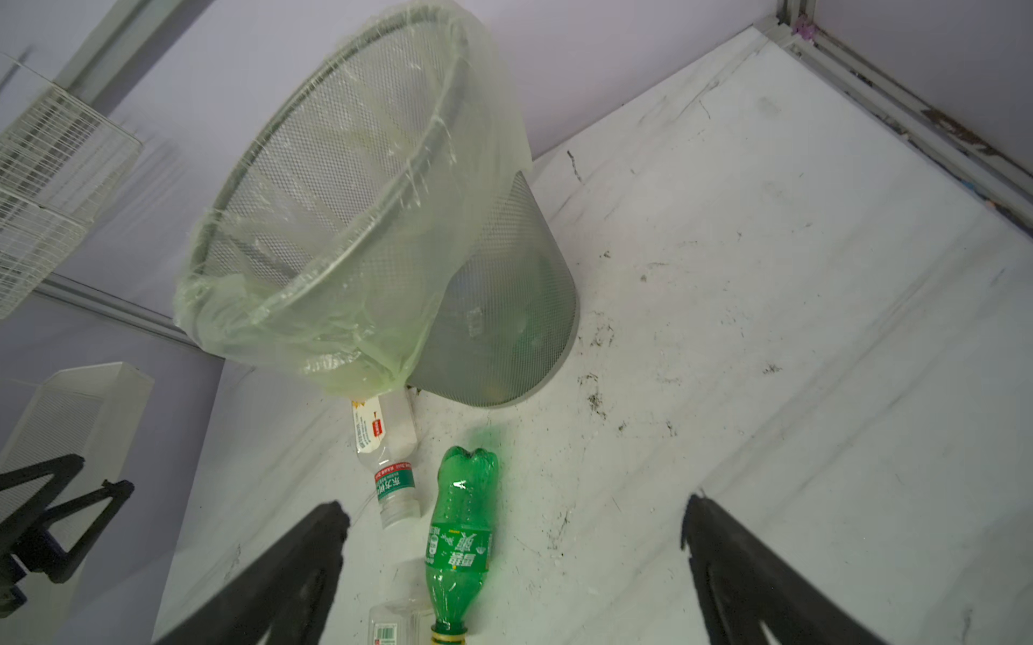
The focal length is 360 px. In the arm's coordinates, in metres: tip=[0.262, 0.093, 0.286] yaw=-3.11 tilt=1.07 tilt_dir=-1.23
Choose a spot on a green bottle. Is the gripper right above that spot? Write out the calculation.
Green bottle: pixel (468, 473)
Spot straight below the gripper: (675, 536)
Offset right in the image ≈ -0.173 m
Offset up in the image ≈ 0.049 m
Image right, in the arm's axes = (cos(yaw), sin(yaw)) = (cos(-3.11), sin(-3.11)) = (-1.000, -0.032)
Image up, in the arm's axes = (-sin(yaw), cos(yaw)) = (0.032, -1.000)
Move = offset right × image right + offset up × image up = -0.173 × (-1.000, -0.032) + 0.049 × (0.032, -1.000) = (0.175, -0.043) m
Goal = tip + move = (0.262, 0.093) + (0.175, -0.043) = (0.437, 0.050) m
Distance to move = √(0.175² + (-0.043)²) = 0.180 m
Lined up (within 0.02 m)? 0.180 ≥ 0.02, so no
